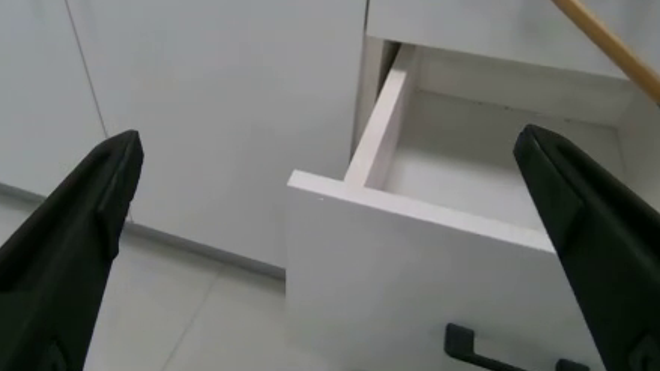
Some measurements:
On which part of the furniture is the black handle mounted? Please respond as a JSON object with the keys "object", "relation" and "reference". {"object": "black handle", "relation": "on", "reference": "front of the drawer"}
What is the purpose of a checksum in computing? A checksum is used to detect errors in stored or transmitted data.
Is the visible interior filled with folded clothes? No, it is not.
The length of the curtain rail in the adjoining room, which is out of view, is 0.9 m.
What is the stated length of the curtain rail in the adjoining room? The stated length of the curtain rail is 0.9 m.
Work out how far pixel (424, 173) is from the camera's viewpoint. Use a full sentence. From the lens, pixel (424, 173) is about 61 cm away.
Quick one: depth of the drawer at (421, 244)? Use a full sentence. Looking through the camera, the drawer at (421, 244) is about 34 cm away.
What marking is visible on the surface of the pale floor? A thin, straight seam line
